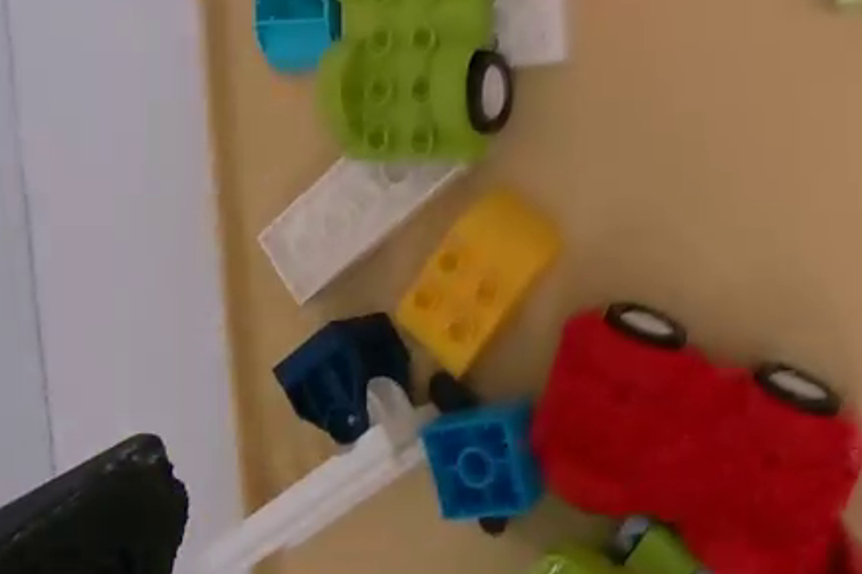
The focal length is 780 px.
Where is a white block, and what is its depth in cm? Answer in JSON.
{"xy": [357, 224], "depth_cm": 27.8}
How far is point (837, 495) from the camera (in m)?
0.215
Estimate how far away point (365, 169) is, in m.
0.276
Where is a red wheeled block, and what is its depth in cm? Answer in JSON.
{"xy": [694, 442], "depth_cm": 22.7}
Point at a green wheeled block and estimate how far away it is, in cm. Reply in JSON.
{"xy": [403, 16], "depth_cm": 25.2}
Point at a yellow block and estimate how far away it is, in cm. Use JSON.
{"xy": [480, 280], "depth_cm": 25.4}
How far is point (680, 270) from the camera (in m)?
0.252
